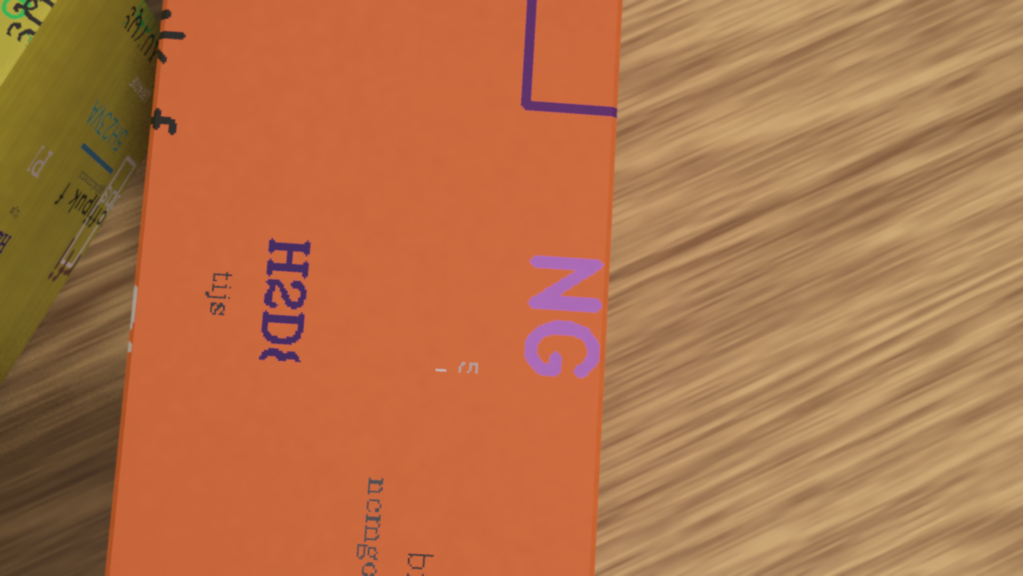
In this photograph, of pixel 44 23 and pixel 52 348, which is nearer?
pixel 44 23

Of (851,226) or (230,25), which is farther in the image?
(851,226)

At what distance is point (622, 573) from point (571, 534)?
0.261ft

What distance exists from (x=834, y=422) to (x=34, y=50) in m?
0.165

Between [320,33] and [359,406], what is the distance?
2.14 inches

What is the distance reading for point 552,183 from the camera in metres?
0.188

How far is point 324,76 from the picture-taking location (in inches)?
7.44

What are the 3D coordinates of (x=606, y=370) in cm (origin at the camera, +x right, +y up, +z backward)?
(1.9, -1.7, -26.2)

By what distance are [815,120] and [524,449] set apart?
0.123m

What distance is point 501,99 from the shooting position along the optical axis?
0.190 m

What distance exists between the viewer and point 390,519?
0.592 ft

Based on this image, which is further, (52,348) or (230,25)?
(52,348)

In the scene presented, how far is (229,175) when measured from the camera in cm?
18.6

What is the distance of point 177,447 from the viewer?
0.180 m

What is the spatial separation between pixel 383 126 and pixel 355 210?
1.3cm

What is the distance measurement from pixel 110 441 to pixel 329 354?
9.2 cm

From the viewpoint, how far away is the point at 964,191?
27.2 cm

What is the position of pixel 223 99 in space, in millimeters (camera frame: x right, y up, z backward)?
(-41, 27, -188)

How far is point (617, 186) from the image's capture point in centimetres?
26.8

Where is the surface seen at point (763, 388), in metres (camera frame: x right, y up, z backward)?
(0.051, -0.020, -0.264)

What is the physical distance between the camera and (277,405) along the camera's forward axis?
7.16 inches
